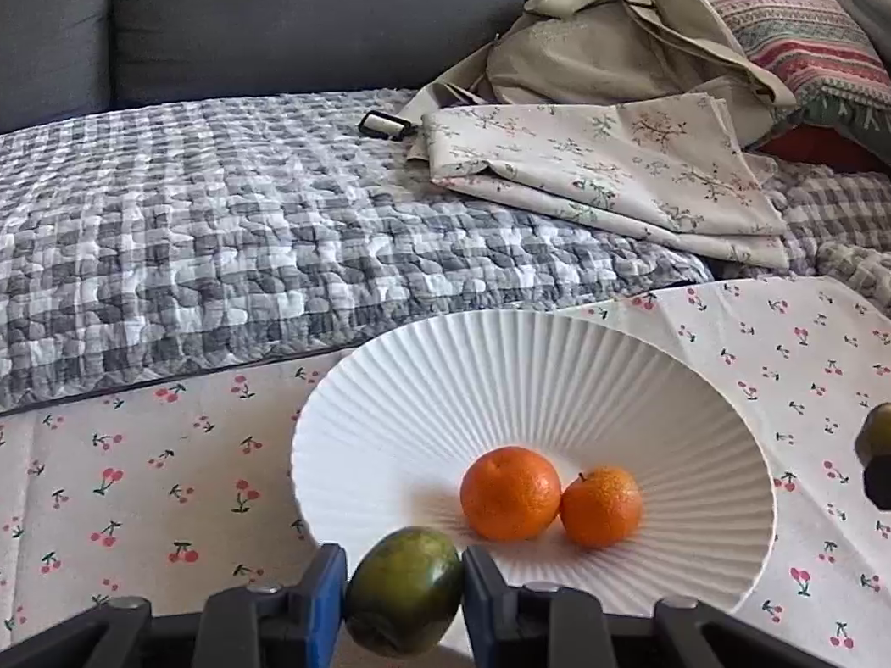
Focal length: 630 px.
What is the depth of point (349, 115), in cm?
65.3
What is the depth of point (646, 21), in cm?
58.5
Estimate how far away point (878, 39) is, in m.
0.507
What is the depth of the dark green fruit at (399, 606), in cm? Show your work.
True size ~ 3.2 cm
Edge pixels: (383, 655), (425, 527)
Size in pixels = sqrt((425 - 383)**2 + (655 - 527)**2) = 135 px
Depth = focal length * true size / size in pixels = 630 * 3.2 / 135 = 14.9 cm
